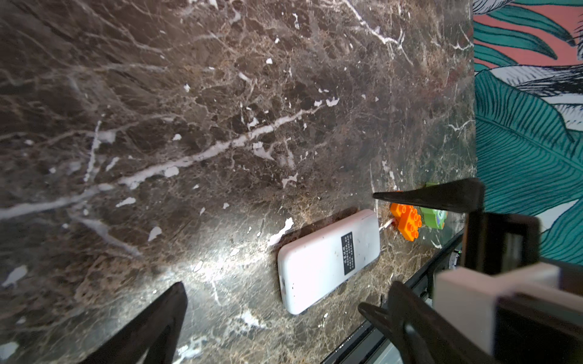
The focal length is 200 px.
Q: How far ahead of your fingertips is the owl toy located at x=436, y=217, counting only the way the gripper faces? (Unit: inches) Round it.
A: 8in
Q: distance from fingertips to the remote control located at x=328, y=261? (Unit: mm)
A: 104mm
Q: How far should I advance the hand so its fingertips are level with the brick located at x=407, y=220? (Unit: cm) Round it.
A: 16cm
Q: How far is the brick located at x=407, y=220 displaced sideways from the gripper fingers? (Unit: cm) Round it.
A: Right: 17cm
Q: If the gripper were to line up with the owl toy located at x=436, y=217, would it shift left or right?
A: Right
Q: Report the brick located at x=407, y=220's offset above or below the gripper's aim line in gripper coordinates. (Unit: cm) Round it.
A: Down: 9cm
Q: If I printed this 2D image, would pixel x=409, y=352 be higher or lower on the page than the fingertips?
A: Lower
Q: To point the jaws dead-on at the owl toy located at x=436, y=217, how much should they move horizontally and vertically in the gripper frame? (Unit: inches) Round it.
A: Right: 10in; down: 5in
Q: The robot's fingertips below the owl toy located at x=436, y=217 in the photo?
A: Yes
